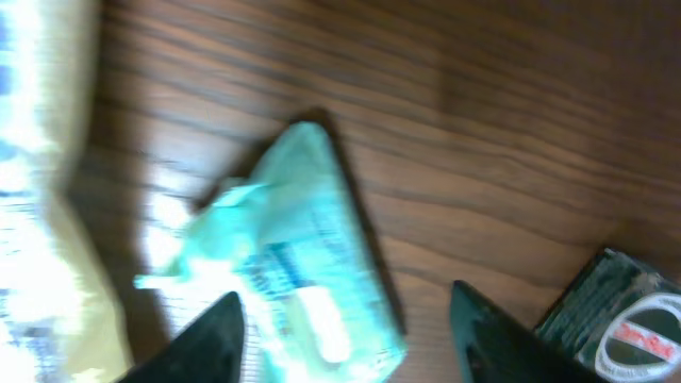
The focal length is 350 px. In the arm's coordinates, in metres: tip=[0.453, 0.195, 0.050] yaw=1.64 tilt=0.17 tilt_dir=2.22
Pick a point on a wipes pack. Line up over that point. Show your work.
Wipes pack: at (275, 235)
Going straight down, the gripper lands at: (323, 251)
Offset right in the picture ≈ -0.017 m
Offset up in the picture ≈ 0.008 m
Picture right, in the arm's axes = (cos(yaw), sin(yaw)) = (cos(1.64), sin(1.64)) = (-0.069, 0.998)
Picture up, in the arm's axes = (-sin(yaw), cos(yaw)) = (-0.998, -0.069)
Move = offset right × picture right + offset up × picture up = -0.017 × (-0.069, 0.998) + 0.008 × (-0.998, -0.069) = (-0.007, -0.018) m
Goal = tip + move = (0.453, 0.195) + (-0.007, -0.018) = (0.446, 0.177) m
Length of the move = √((-0.007)² + (-0.018)²) = 0.019 m
Lined up already (within 0.02 m)? 0.019 < 0.02, so yes
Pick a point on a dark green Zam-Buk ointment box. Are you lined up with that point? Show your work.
Dark green Zam-Buk ointment box: at (611, 322)
Going straight down, the gripper lands at: (323, 251)
Offset right in the picture ≈ 0.144 m
Offset up in the picture ≈ -0.054 m
Picture right, in the arm's axes = (cos(yaw), sin(yaw)) = (cos(1.64), sin(1.64)) = (-0.069, 0.998)
Picture up, in the arm's axes = (-sin(yaw), cos(yaw)) = (-0.998, -0.069)
Move = offset right × picture right + offset up × picture up = 0.144 × (-0.069, 0.998) + (-0.054) × (-0.998, -0.069) = (0.044, 0.147) m
Goal = tip + move = (0.453, 0.195) + (0.044, 0.147) = (0.497, 0.342) m
Length of the move = √(0.044² + 0.147²) = 0.153 m
Lined up (within 0.02 m)? 0.153 ≥ 0.02, so no
